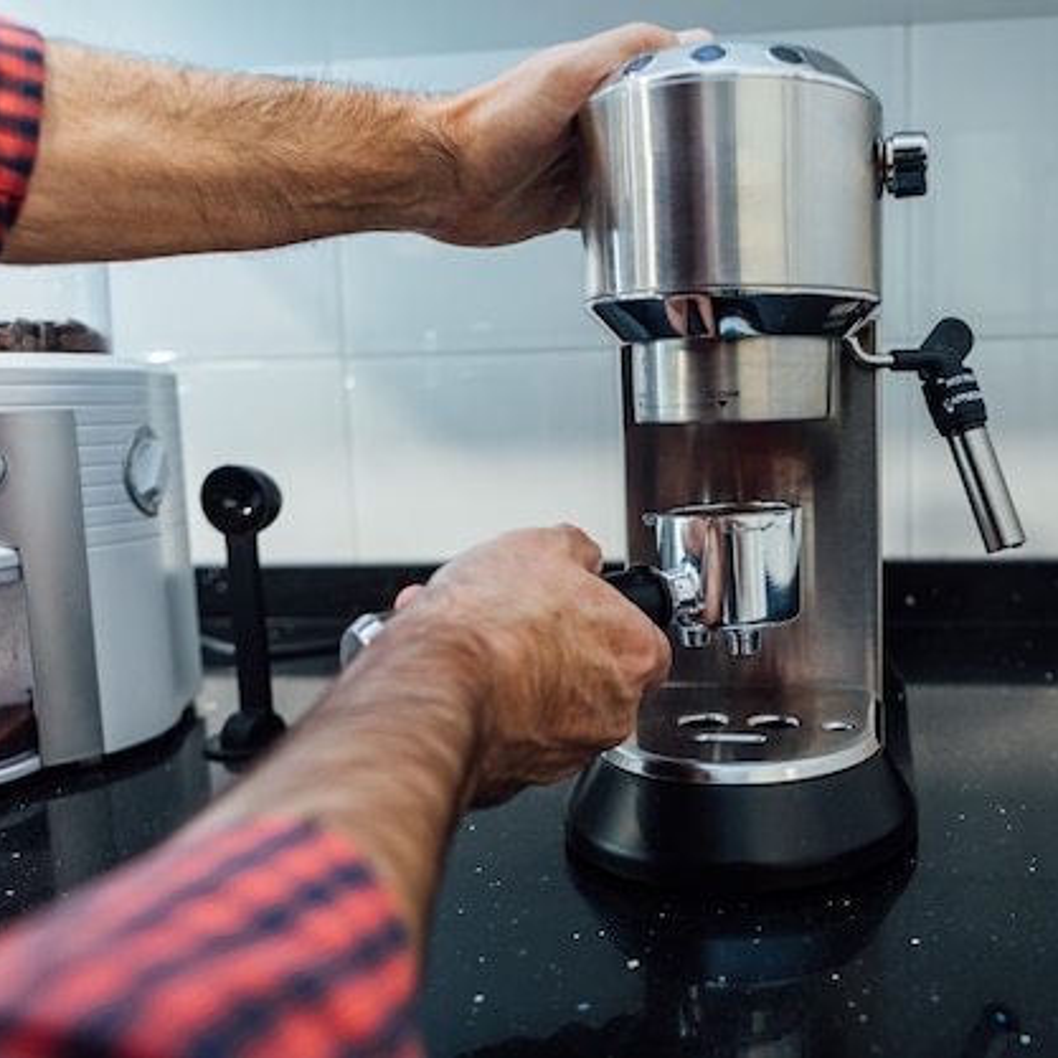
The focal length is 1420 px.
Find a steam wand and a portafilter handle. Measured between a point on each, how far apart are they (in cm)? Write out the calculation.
Steam wand: pixel (960, 424), depth ≈ 51.7 cm
Portafilter handle: pixel (627, 582), depth ≈ 48.4 cm
Offset in the image plane ≈ 13.1 cm
Depth offset = 51.7 − 48.4 = 3.3 cm
Distance = √(offset in the image plane² + depth offset²) = √(13.1² + 3.3²) = 13.5 cm
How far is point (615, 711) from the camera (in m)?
0.47
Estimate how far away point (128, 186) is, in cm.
51.6
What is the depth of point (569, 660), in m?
0.45
